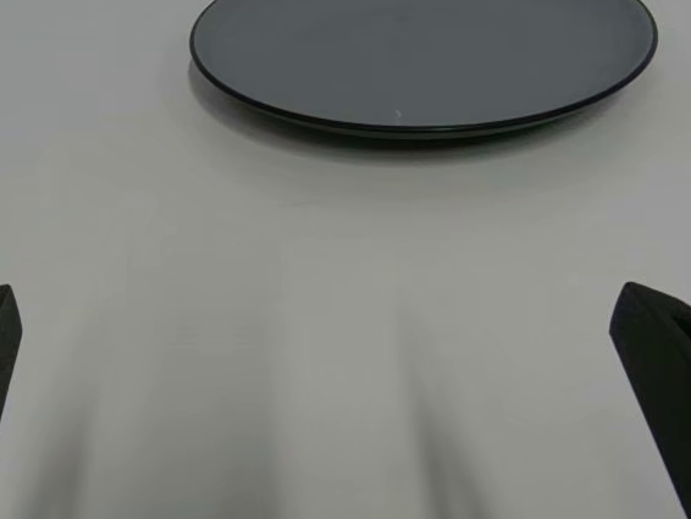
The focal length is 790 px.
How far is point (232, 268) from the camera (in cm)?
29.4
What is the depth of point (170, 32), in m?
0.47
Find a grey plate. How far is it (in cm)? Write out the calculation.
Position in the image: (398, 43)
Endpoints: (191, 43), (656, 43)
Apparent size = 656 - 191 = 465 px
Physical size: about 22.0 cm
Distance from the camera = focal length * physical size / apparent size = 790 * 22.0 / 465 = 37.4 cm
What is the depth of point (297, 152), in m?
0.35
